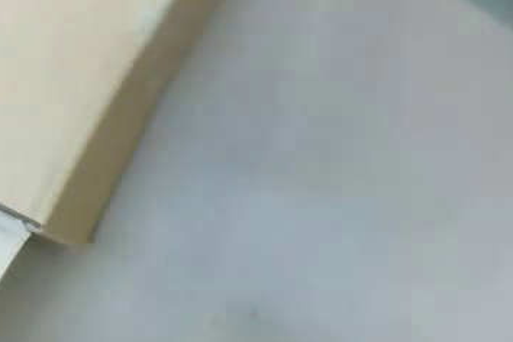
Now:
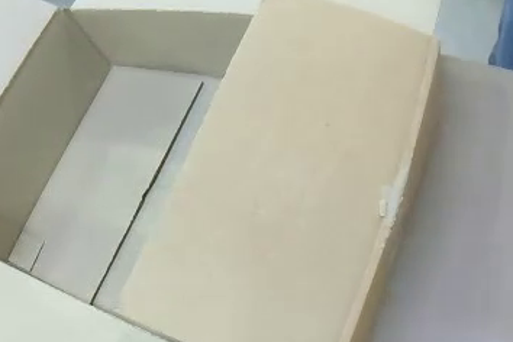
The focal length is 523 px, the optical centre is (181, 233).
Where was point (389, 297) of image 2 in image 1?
[154, 134]
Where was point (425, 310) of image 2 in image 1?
[191, 152]
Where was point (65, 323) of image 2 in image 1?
out of view
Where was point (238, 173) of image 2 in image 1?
out of view
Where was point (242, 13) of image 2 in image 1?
out of view
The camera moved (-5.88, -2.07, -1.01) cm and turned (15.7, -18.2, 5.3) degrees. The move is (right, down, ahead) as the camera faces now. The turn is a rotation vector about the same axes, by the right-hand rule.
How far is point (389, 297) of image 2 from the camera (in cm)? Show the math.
Match in image 1: (154, 134)
Lens distortion: too large to triangulate
Depth: about 36.4 cm
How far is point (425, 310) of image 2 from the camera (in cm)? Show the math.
Match in image 1: (191, 152)
Lens distortion: too large to triangulate
Depth: about 34.9 cm
